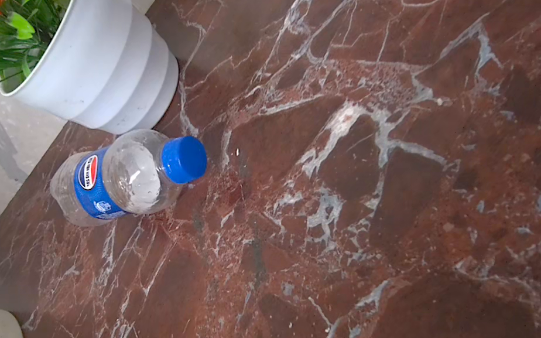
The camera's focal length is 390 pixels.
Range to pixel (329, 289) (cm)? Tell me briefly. Estimated at 21.6 centimeters.
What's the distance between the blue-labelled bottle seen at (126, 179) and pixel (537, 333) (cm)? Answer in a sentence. They're about 25.4 centimeters apart.
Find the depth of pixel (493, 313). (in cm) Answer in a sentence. The depth is 16.9 centimeters.
